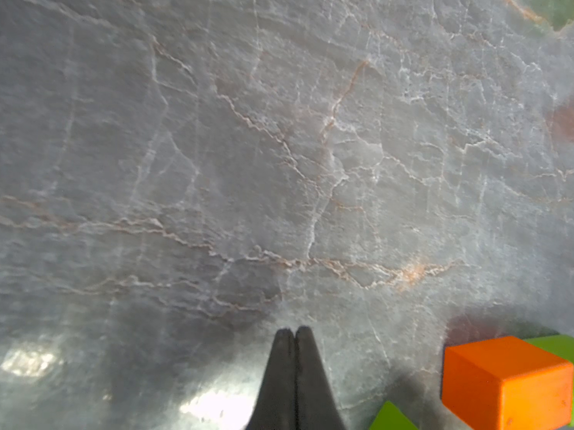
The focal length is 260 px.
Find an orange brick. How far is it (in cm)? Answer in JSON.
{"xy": [507, 384], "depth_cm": 11.6}
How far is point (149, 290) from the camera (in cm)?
9.1
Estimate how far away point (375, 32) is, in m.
0.125
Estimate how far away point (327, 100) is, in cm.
11.6
